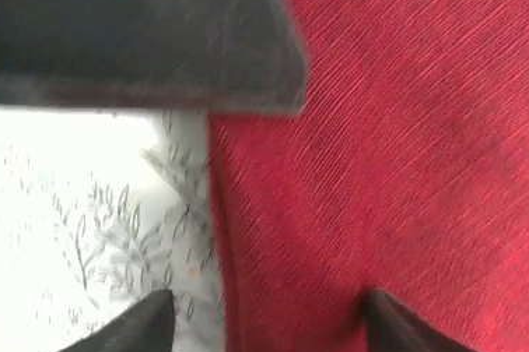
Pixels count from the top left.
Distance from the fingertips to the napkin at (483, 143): 6.9 cm.
